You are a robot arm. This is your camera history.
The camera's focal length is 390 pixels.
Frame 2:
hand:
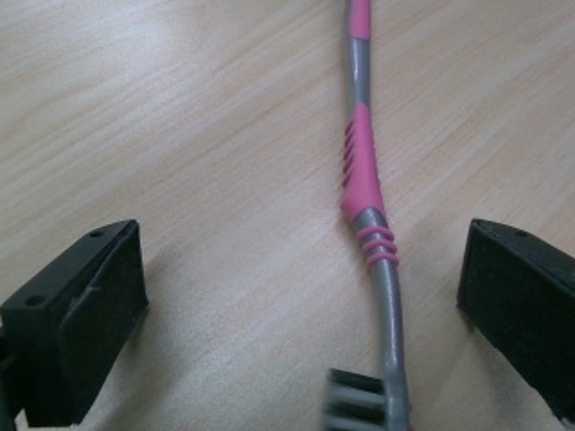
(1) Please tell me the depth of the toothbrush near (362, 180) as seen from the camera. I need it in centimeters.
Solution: The camera is 11.4 centimetres from the toothbrush near (362, 180).
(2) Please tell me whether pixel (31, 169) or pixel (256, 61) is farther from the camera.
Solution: Pixel (256, 61), it's more distant.
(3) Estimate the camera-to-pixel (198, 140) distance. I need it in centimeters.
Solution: Its depth is about 12.5 centimetres.
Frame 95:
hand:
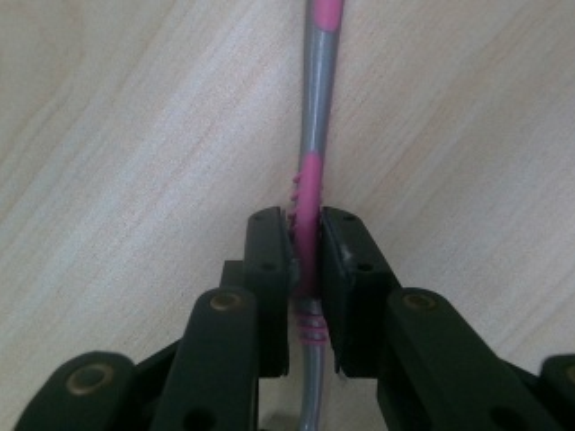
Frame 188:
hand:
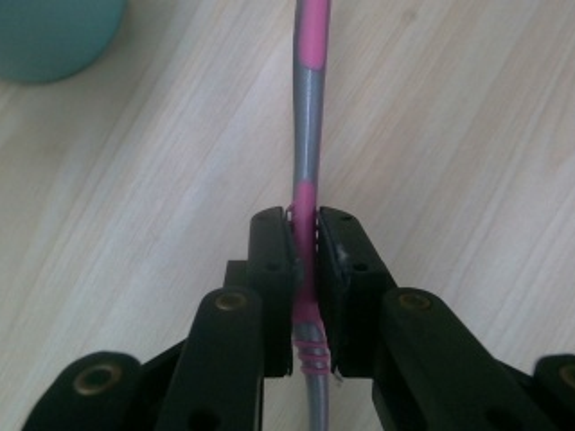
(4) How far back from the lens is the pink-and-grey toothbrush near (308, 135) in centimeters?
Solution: 9.6 centimetres or so.
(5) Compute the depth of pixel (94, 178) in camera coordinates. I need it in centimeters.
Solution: About 14.5 centimetres from the camera.
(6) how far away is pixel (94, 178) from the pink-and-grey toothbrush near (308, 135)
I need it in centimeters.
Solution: That's roughly 9.3 centimetres.
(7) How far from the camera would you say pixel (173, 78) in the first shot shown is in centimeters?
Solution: Approximately 13.8 centimetres.
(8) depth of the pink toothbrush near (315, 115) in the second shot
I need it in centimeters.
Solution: Around 10.7 centimetres.
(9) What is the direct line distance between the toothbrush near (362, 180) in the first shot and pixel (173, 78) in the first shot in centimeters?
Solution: It comes to 7.8 centimetres.
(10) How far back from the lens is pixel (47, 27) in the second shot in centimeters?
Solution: About 10.5 centimetres.
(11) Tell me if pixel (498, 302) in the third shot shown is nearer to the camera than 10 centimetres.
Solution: nope
